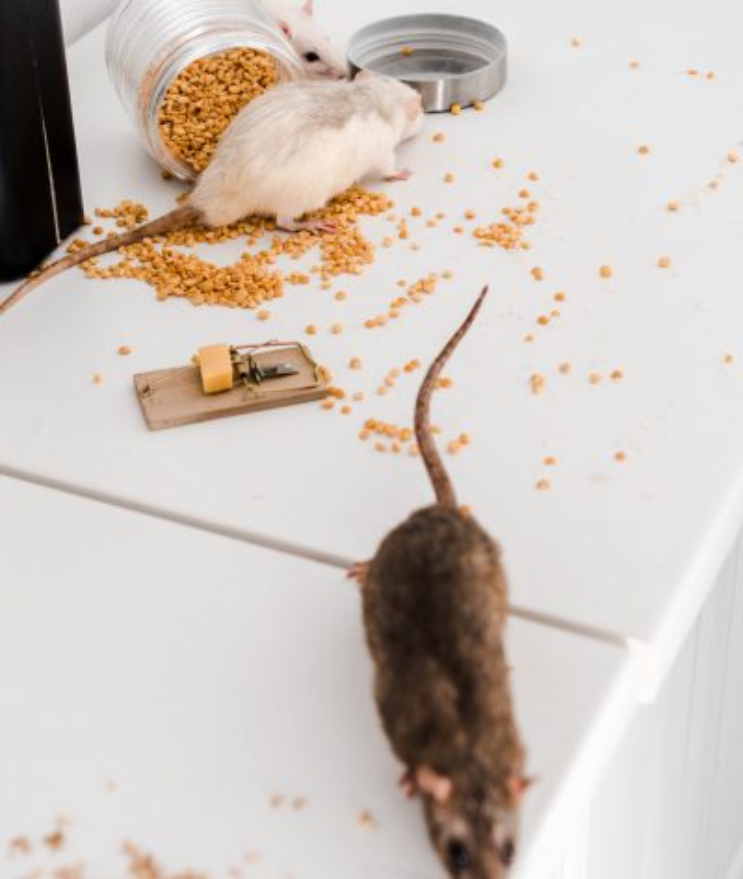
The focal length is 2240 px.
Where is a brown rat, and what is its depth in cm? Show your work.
Pixel: (446, 668)
Opposite edges: (469, 874), (480, 294)
Size in pixels = sqrt((480 - 469)**2 + (874 - 294)**2) = 580 px
Real size ~ 21.9 cm
Distance from the camera = focal length * real size / size in pixels = 2240 * 21.9 / 580 = 84.6 cm
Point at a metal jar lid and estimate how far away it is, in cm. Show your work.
Pixel: (435, 56)
Opposite edges: (350, 43), (504, 69)
Size in pixels = sqrt((504 - 350)**2 + (69 - 43)**2) = 156 px
Real size ~ 9.4 cm
Distance from the camera = focal length * real size / size in pixels = 2240 * 9.4 / 156 = 135.0 cm
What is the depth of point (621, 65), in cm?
134.4
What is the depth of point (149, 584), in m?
0.950
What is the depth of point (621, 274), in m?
1.129
